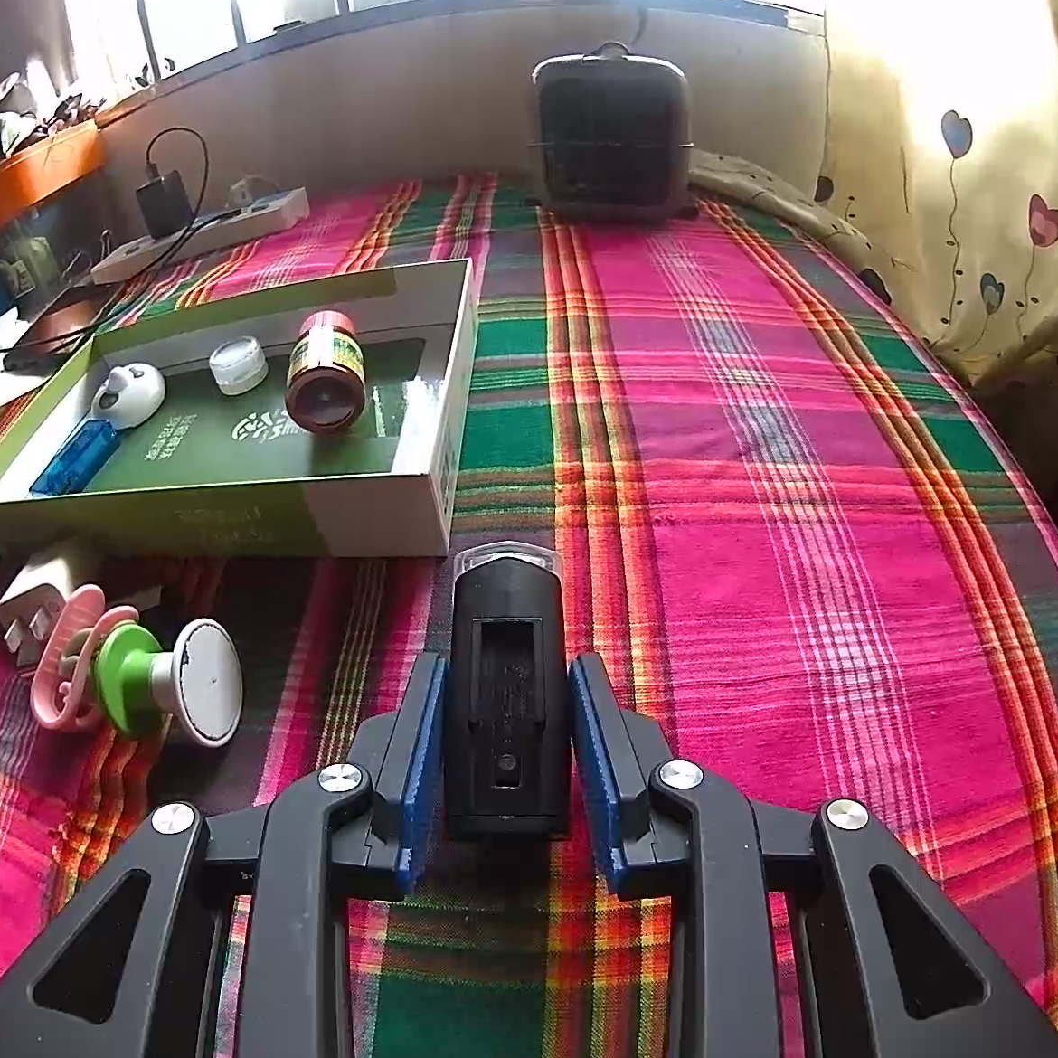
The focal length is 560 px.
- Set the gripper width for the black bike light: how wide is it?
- About 2.4cm.
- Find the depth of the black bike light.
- Around 10.7cm.
